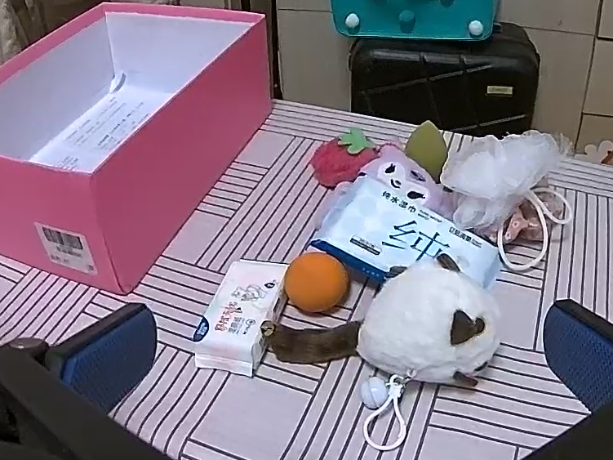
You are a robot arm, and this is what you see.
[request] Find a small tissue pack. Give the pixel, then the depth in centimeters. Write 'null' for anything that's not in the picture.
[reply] [237, 315], 37.6 centimeters
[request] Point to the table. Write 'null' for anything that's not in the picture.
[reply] [276, 414]
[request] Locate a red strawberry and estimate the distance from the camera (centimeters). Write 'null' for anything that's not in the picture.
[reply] [340, 156], 50.2 centimeters
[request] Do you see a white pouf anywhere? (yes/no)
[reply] Yes
